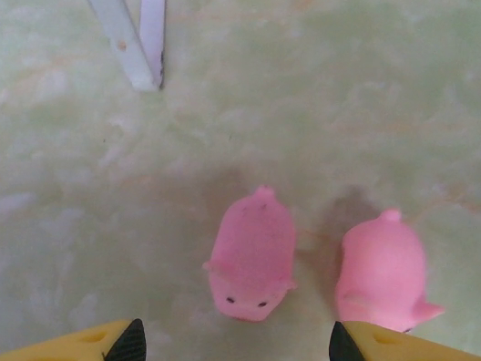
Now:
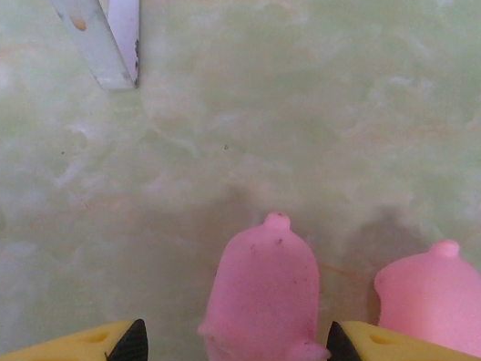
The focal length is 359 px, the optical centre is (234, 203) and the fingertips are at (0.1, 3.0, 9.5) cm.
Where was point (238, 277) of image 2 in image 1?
[232, 230]
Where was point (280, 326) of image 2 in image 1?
[261, 266]
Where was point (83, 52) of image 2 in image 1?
[121, 63]
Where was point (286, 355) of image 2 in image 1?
[266, 286]
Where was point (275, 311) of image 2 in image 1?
[259, 256]
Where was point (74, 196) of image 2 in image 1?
[112, 174]
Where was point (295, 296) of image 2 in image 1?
[274, 246]
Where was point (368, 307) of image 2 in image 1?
[336, 263]
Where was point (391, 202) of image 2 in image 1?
[360, 182]
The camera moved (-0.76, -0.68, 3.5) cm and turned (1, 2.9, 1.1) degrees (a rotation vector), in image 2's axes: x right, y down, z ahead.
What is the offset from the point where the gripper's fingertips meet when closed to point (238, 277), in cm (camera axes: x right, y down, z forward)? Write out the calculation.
In image 1: (232, 230)
Lens distortion: small
With the camera's turn undone = (232, 230) rotated by (-1, -2.9, -1.1) degrees = (214, 237)
Shift in y = 237 − 277 = -40 px
Pixels from centre = 237 − 203 = 34 px
Depth = (focal length × move down − pixels from centre × move ahead) ÷ shift = (359 × (-0.68) − 34 × 3.5) ÷ (-40) = (-244.12 − 119) ÷ (-40) = -363.12 ÷ (-40) = 9.1 cm
Right of the camera = (x − centre x) × depth ÷ focal length = (238 − 234) × 9.1 ÷ 359 = 0.1 cm
Down from the camera = (y − centre y) × depth ÷ focal length = (277 − 203) × 9.1 ÷ 359 = 1.9 cm
From the fingertips = (right, down, depth) − fingertips = (0.1, 1.9, 9.1) − (0.1, 3.0, 9.5) = (0.0, -1.1, -0.4) cm
Between the fingers? maybe
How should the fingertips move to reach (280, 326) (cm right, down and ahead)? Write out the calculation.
In image 1: (261, 266)
Lens distortion: small
With the camera's turn undone = (261, 266) rotated by (-1, -2.9, -1.1) degrees = (244, 272)
Shift in y = 272 − 326 = -54 px
Pixels from centre = 272 − 203 = 69 px
Depth = (focal length × move down − pixels from centre × move ahead) ÷ shift = (359 × (-0.68) − 69 × 3.5) ÷ (-54) = (-244.12 − 241.5) ÷ (-54) = -485.62 ÷ (-54) = 9.0 cm
Right of the camera = (x − centre x) × depth ÷ focal length = (280 − 234) × 9.0 ÷ 359 = 1.2 cm
Down from the camera = (y − centre y) × depth ÷ focal length = (326 − 203) × 9.0 ÷ 359 = 3.1 cm
From the fingertips = (right, down, depth) − fingertips = (1.2, 3.1, 9.0) − (0.1, 3.0, 9.5) = (1.1, 0.1, -0.5) cm
Between the fingers? yes
